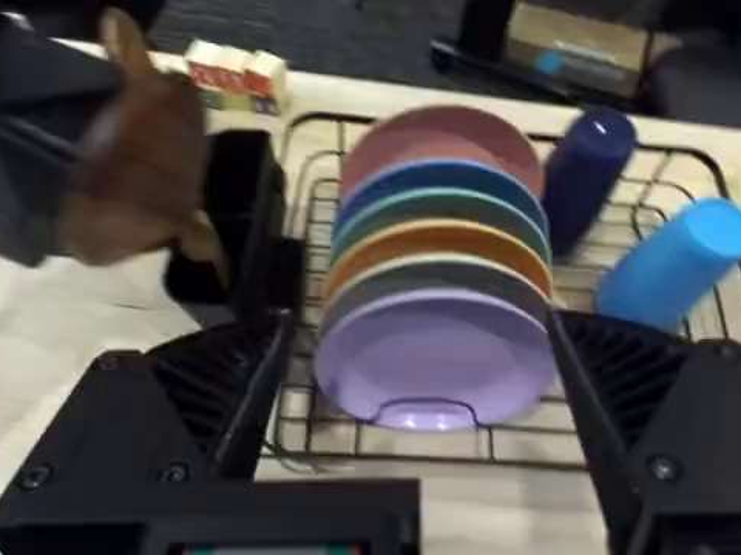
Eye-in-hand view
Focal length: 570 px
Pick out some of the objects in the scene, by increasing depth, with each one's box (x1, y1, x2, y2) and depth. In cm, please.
- colorful plate: [321, 254, 548, 335]; 36.2 cm
- colorful plate: [323, 219, 553, 301]; 37.6 cm
- colorful plate: [332, 187, 551, 264]; 38.8 cm
- colorful plate: [333, 159, 548, 236]; 40.5 cm
- colorful plate: [315, 288, 556, 432]; 42.8 cm
- dark blue cup: [542, 108, 636, 256]; 44.3 cm
- colorful plate: [340, 106, 543, 197]; 45.8 cm
- cardboard box: [244, 51, 287, 105]; 57.5 cm
- cardboard box: [184, 40, 222, 88]; 57.5 cm
- cardboard box: [215, 46, 253, 96]; 57.7 cm
- cardboard box: [505, 2, 648, 97]; 188.6 cm

